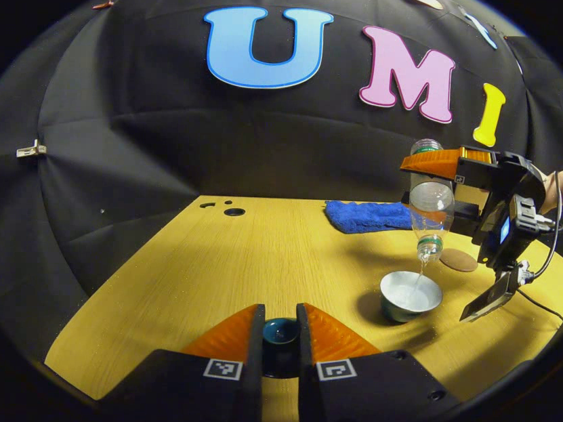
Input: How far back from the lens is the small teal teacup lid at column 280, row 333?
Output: Roughly 4.4 inches from the viewpoint.
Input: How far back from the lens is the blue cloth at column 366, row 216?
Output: Roughly 19.2 inches from the viewpoint.
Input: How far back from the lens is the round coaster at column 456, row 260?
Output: Roughly 12.5 inches from the viewpoint.
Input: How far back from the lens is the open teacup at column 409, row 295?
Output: Roughly 8.1 inches from the viewpoint.
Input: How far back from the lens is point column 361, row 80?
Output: Roughly 17.2 inches from the viewpoint.
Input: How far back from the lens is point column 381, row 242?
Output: Roughly 16.4 inches from the viewpoint.
